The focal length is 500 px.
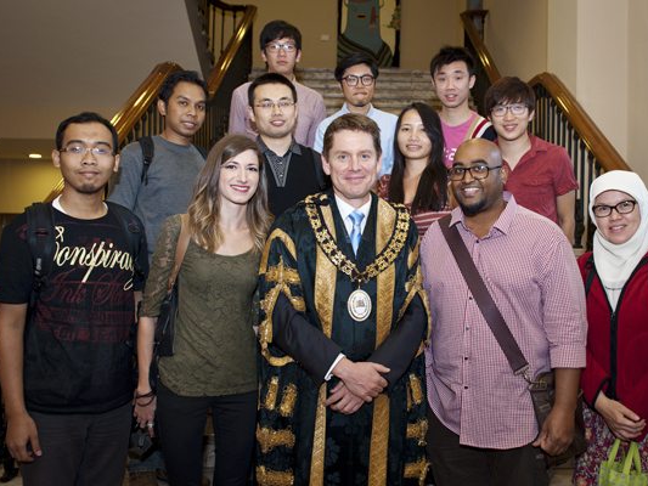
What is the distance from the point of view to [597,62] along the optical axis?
442 cm

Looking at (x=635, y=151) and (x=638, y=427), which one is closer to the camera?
(x=638, y=427)

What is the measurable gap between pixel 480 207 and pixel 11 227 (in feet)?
5.62

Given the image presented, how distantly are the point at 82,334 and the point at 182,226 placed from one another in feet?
1.75

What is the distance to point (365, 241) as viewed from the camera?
1792mm

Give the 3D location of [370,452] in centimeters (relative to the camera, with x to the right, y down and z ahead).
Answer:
(16, 73, 174)

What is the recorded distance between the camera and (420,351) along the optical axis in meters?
1.81

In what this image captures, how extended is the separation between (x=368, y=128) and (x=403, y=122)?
60 cm

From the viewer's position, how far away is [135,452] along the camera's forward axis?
7.76 feet

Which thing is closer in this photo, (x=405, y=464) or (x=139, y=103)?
(x=405, y=464)

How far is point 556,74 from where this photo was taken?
16.0 ft

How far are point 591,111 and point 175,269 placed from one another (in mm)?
4095

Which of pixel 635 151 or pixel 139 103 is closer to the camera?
pixel 139 103

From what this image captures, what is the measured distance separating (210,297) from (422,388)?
855 millimetres

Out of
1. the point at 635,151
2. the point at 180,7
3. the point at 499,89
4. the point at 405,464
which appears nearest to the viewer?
the point at 405,464

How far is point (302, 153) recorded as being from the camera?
2.56 metres

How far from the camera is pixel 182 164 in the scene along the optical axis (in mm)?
2645

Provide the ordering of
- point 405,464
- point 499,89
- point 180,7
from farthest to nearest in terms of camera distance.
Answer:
point 180,7, point 499,89, point 405,464

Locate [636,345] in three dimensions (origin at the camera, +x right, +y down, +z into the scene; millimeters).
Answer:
(1180, 388, 1853)

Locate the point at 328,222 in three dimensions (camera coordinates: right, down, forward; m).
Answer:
(0.02, -0.07, 1.80)

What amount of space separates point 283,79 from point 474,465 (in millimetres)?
1969

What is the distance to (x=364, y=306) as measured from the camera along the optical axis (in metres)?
1.74

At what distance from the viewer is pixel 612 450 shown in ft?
6.18
